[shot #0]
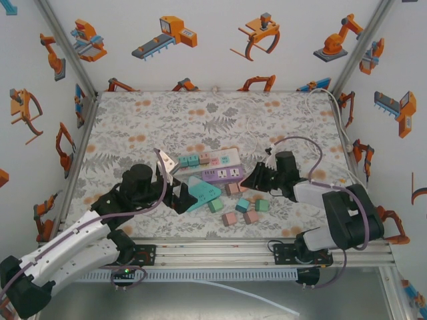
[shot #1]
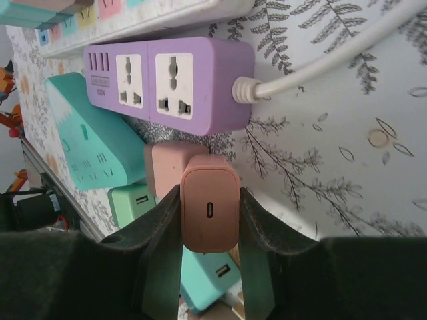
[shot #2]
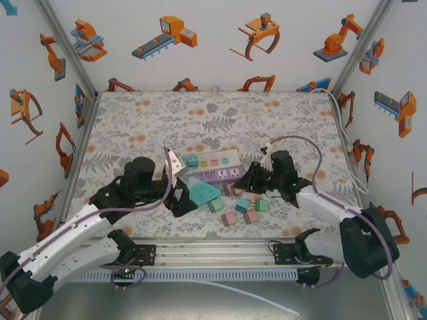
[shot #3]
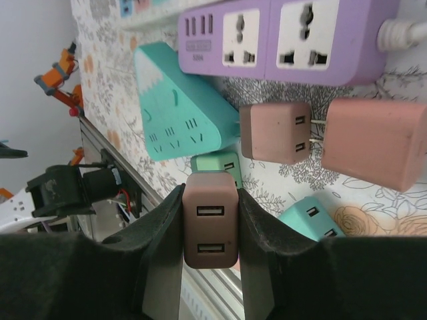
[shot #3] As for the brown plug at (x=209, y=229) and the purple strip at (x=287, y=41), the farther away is the purple strip.
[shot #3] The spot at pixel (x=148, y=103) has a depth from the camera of 10.8 inches.
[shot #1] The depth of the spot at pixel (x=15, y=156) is 28.0 inches.
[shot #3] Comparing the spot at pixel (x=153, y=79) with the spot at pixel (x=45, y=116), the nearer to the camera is the spot at pixel (x=153, y=79).
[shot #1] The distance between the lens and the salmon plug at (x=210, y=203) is 4.9 inches.
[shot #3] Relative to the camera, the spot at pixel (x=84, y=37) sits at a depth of 21.7 inches.
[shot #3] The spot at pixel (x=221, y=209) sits 4.5 inches from the camera.
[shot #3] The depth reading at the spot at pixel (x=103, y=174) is 19.9 inches.
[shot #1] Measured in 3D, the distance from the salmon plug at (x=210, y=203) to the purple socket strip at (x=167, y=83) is 2.9 inches.
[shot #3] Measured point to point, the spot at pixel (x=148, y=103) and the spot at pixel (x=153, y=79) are 1.3 inches apart.
